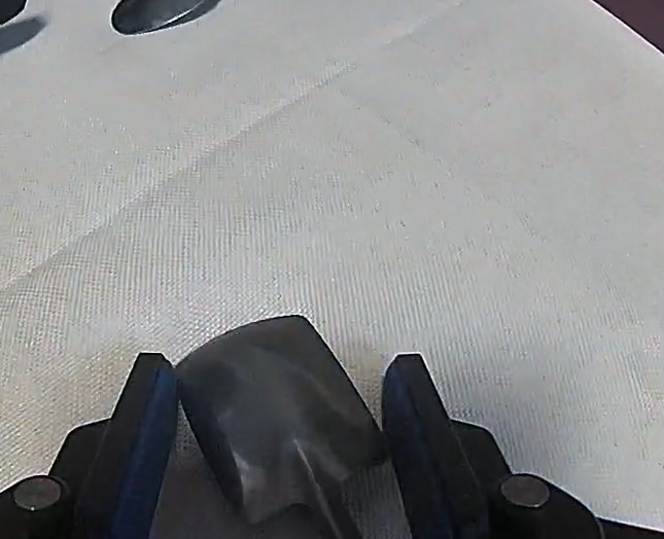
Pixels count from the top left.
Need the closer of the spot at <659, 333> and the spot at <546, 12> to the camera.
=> the spot at <659, 333>
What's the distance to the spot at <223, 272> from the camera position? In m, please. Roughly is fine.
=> ~0.14 metres
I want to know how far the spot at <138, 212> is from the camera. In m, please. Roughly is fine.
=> ~0.15 metres
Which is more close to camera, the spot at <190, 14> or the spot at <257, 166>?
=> the spot at <257, 166>
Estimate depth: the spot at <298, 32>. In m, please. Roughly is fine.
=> ~0.19 metres
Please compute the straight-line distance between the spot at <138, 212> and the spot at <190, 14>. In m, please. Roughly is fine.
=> ~0.08 metres
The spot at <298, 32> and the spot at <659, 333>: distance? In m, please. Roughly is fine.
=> ~0.14 metres
